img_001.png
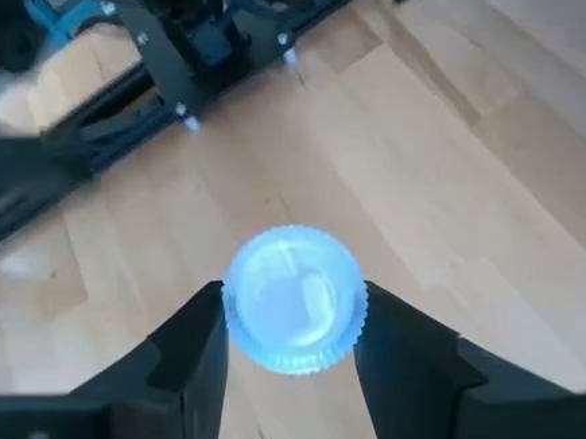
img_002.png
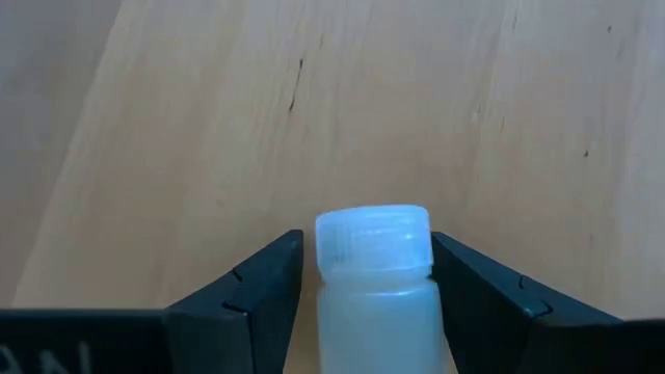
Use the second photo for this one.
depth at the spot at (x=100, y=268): 11.5 cm
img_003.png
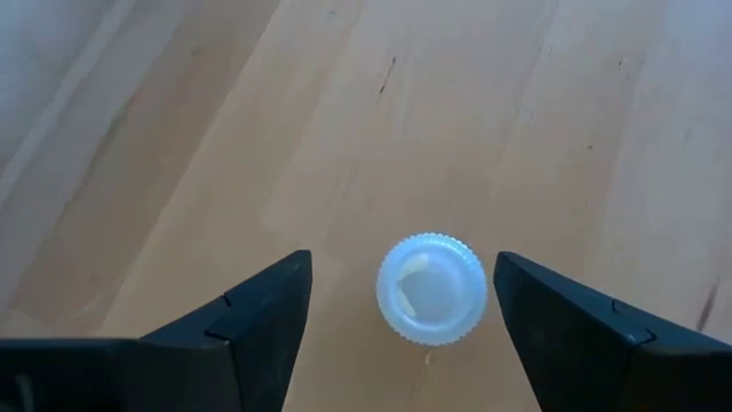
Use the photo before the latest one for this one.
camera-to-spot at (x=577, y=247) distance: 10.9 cm
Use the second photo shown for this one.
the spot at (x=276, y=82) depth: 12.1 cm
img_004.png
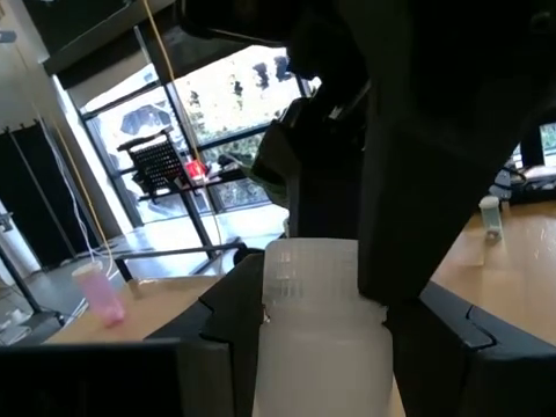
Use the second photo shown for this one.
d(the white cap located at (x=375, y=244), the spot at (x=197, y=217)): 6.6 cm
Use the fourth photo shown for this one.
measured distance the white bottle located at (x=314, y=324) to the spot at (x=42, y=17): 512.4 cm
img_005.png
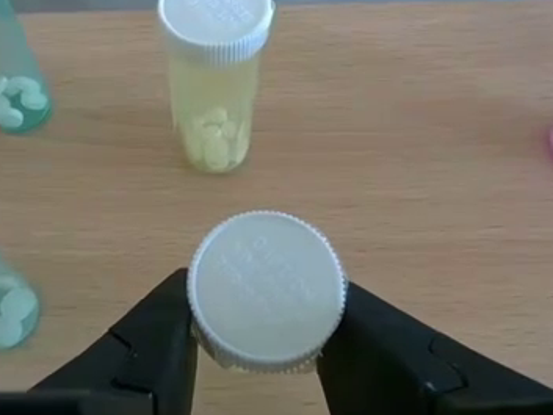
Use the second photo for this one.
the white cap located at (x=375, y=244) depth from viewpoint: 8.5 cm
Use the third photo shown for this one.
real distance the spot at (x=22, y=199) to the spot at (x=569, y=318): 24.9 cm
